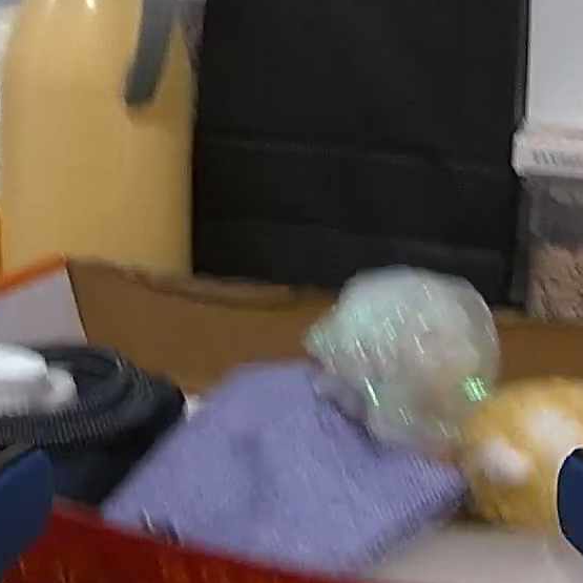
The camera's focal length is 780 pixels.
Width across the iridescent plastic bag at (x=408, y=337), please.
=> 6.1 centimeters
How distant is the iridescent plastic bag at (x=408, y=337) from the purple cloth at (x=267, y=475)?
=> 6.6 centimeters
